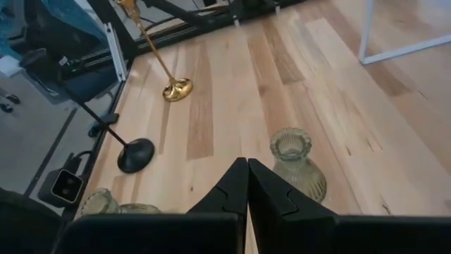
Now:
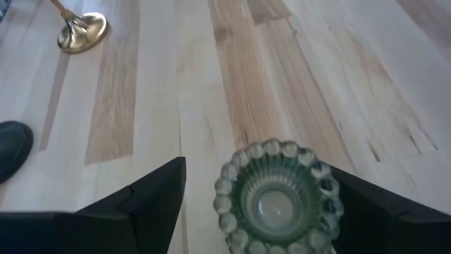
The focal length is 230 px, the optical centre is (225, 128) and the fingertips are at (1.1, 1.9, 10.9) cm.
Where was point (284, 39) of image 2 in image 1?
[300, 93]
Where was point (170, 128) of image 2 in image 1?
[234, 141]
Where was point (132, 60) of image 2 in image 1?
[209, 105]
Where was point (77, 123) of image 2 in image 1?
[179, 139]
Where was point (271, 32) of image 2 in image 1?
[292, 89]
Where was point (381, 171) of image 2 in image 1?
[351, 160]
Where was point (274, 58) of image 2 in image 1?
[294, 103]
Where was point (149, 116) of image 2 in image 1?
[221, 135]
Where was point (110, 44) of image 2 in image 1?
[195, 96]
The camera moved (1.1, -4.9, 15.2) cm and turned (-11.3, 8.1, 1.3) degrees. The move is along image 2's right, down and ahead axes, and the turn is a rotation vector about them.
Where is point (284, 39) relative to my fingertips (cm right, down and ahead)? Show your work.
Same point in image 1: (300, 93)
Lens distortion: small
With the camera's turn undone = (300, 93) rotated by (11.3, -8.1, -1.3) degrees = (267, 45)
Shift in x = 267 - 284 = -17 px
Pixels from centre = 267 - 225 = 42 px
Depth = (focal length * move right - pixels from centre * move ahead) / shift = (230 * 1.1 - 42 * 15.2) / (-17) = (253 - 638.4) / (-17) = -385.4 / (-17) = 22.7 cm
Right of the camera = (x - centre x) * depth / focal length = (284 - 225) * 22.7 / 230 = 5.8 cm
Down from the camera = (y - centre y) * depth / focal length = (39 - 128) * 22.7 / 230 = -8.8 cm
Offset = (right, down, depth) - fingertips = (5.8, -8.8, 22.7) - (1.1, 1.9, 10.9) = (4.7, -10.7, 11.8) cm
Between the fingers? no
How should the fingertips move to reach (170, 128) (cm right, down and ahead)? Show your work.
Same point in image 1: (234, 141)
Lens distortion: small
With the camera's turn undone = (234, 141) rotated by (11.3, -8.1, -1.3) degrees = (201, 95)
Shift in y = 95 - 128 = -33 px
Pixels from centre = 95 - 128 = -33 px
Depth = (focal length * move down - pixels from centre * move ahead) / shift = (230 * (-4.9) - (-33) * 15.2) / (-33) = (-1127 - (-501.6)) / (-33) = -625.4 / (-33) = 19.0 cm
Right of the camera = (x - centre x) * depth / focal length = (170 - 225) * 19.0 / 230 = -4.5 cm
Down from the camera = (y - centre y) * depth / focal length = (128 - 128) * 19.0 / 230 = 0.0 cm
Offset = (right, down, depth) - fingertips = (-4.5, 0.0, 19.0) - (1.1, 1.9, 10.9) = (-5.6, -1.9, 8.1) cm
Between the fingers? no
